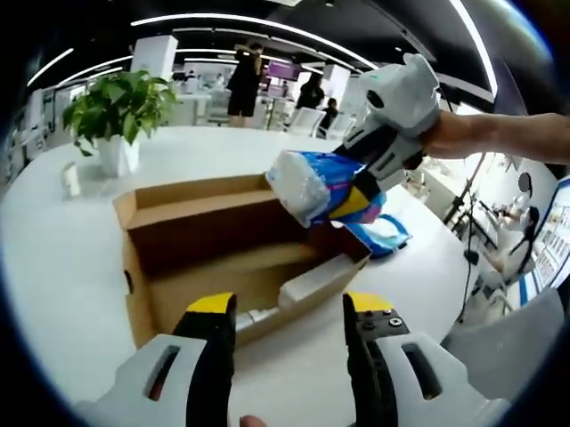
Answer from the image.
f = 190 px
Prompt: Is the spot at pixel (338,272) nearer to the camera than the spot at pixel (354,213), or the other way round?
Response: Of the spot at pixel (354,213) and the spot at pixel (338,272), the shallower in depth is the spot at pixel (354,213).

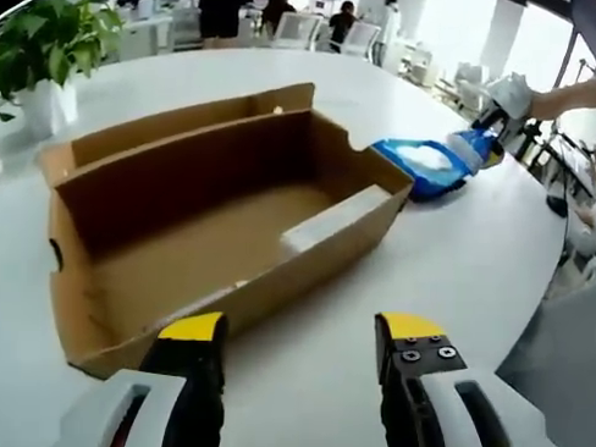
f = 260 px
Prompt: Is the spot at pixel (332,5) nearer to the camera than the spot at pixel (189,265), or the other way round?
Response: Of the spot at pixel (189,265) and the spot at pixel (332,5), the shallower in depth is the spot at pixel (189,265).

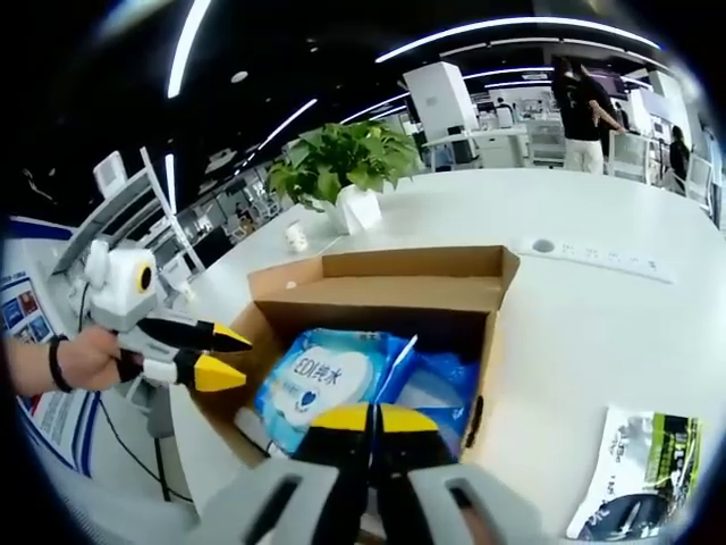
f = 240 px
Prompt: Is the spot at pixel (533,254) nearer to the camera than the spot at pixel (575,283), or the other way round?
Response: Of the spot at pixel (575,283) and the spot at pixel (533,254), the shallower in depth is the spot at pixel (575,283).

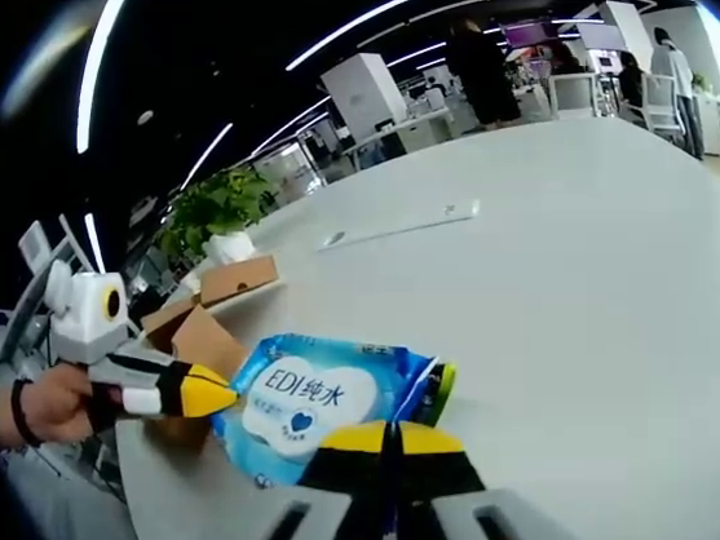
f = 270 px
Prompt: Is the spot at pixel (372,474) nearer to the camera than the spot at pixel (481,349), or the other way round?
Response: Of the spot at pixel (481,349) and the spot at pixel (372,474), the shallower in depth is the spot at pixel (372,474).

